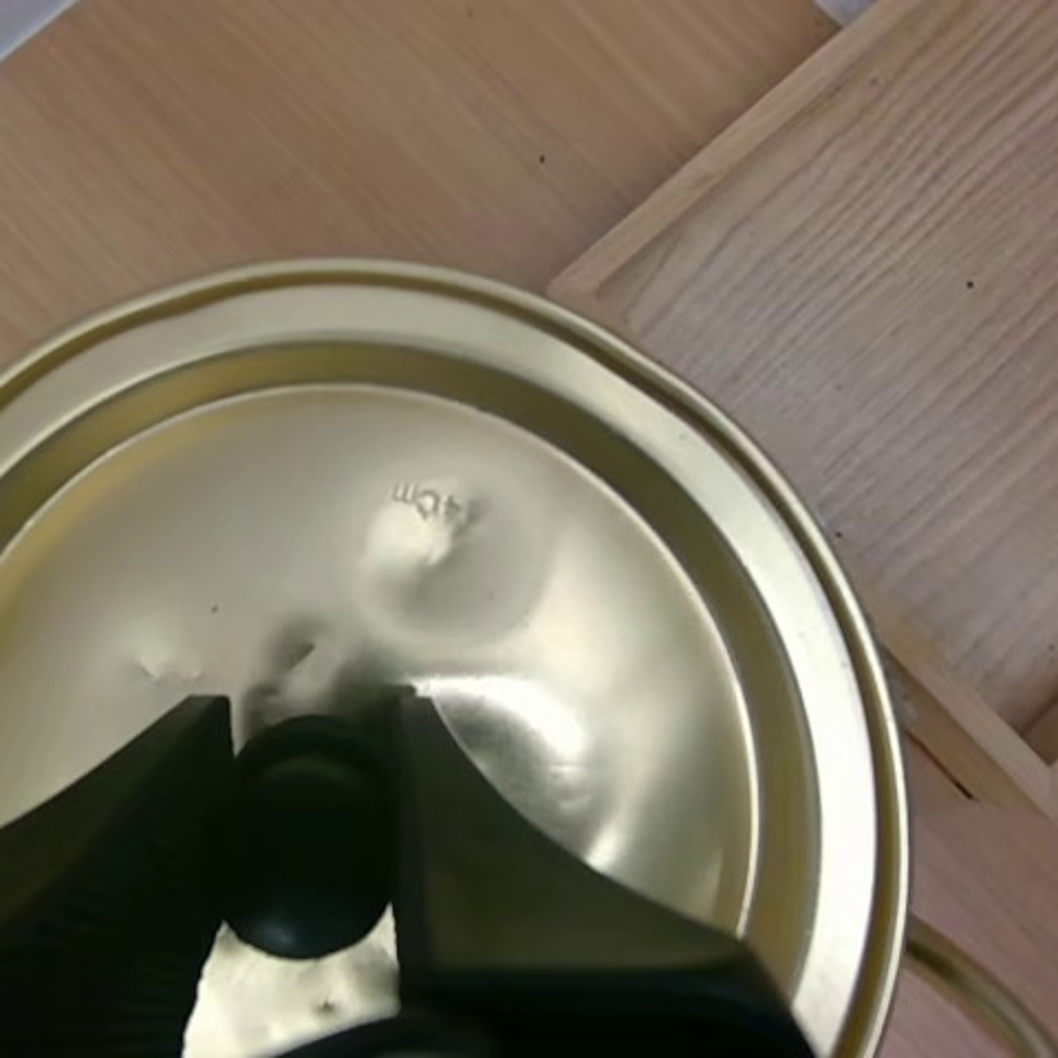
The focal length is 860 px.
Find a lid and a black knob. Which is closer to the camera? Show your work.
Lid: at (565, 640), depth ≈ 14.0 cm
Black knob: at (311, 834), depth ≈ 11.5 cm
Compare the depths: 11.5 < 14.0
Closer to the camera: black knob
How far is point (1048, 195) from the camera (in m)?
0.22
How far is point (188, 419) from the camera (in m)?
0.14
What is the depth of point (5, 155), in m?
0.22
